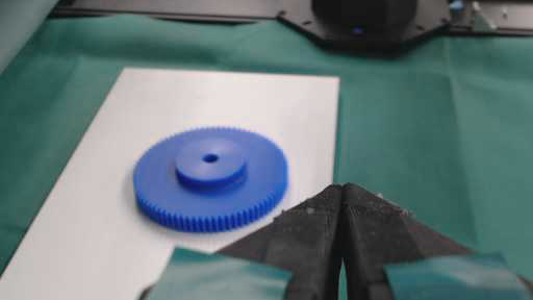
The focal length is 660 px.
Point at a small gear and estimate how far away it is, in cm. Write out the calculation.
Pixel: (213, 179)
Edge pixels: (133, 184), (286, 175)
Span in pixels = sqrt((286 - 133)^2 + (184 - 175)^2) = 153 px
Real span ≈ 11.5 cm
Depth = focal length * real span / span in pixels = 660 * 11.5 / 153 = 49.6 cm
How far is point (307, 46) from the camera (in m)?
0.712
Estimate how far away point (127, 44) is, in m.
0.711
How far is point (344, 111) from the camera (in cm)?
61.0
